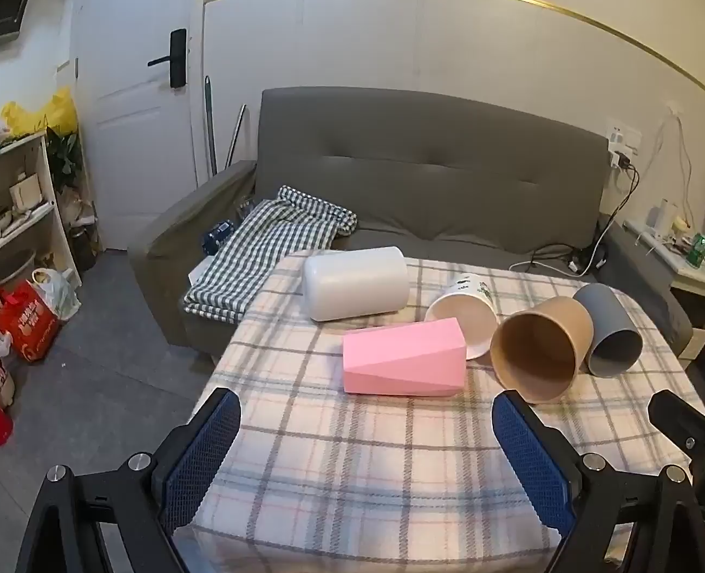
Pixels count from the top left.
Depth-wise, the plaid-clothed table seen at <378, 461> or the brown paper cup seen at <543, 355>: which comes first?
[A] the brown paper cup
[B] the plaid-clothed table
[B]
From this vantage point, how far off is the grey cup seen at <609, 331>?
[A] 43 cm
[B] 26 cm
[C] 71 cm
[B]
Which is the more distant of the pink faceted cup seen at <403, 359> and the white cup seen at <356, 283>?
[A] the white cup
[B] the pink faceted cup
[A]
Tell me which of pixel <391, 58> and pixel <277, 438> sits nearer to the lens.
[A] pixel <391, 58>
[B] pixel <277, 438>
[B]
The grey cup seen at <609, 331> and the pink faceted cup seen at <403, 359>: distance?
[A] 40 cm
[B] 12 cm
[C] 22 cm
[C]
